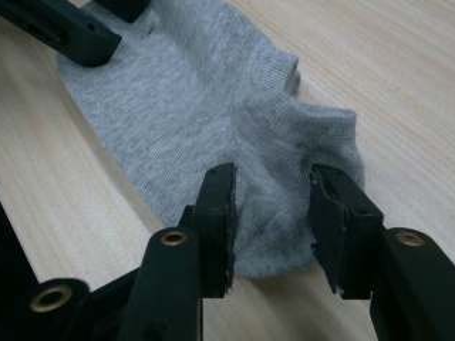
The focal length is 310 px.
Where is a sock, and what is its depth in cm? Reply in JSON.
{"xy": [174, 107], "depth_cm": 11.9}
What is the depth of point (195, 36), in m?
0.125
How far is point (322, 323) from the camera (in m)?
0.102
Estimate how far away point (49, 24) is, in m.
0.122
